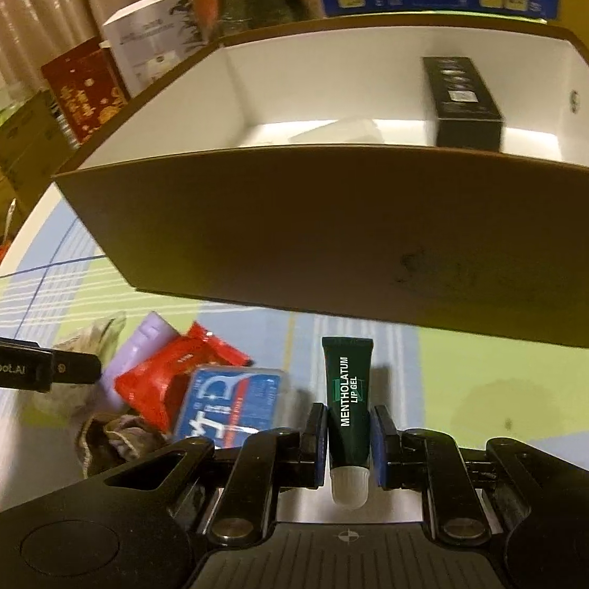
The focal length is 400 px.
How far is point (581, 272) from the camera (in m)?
0.154
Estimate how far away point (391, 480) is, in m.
0.092
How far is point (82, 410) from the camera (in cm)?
20.9
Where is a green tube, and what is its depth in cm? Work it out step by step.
Location: (347, 355)
Endpoints: (347, 337), (347, 507)
Size in the image = 507 - 337 = 170 px
True size ≈ 6.0 cm
Depth = focal length × true size / size in the image = 400 × 6.0 / 170 = 14.1 cm
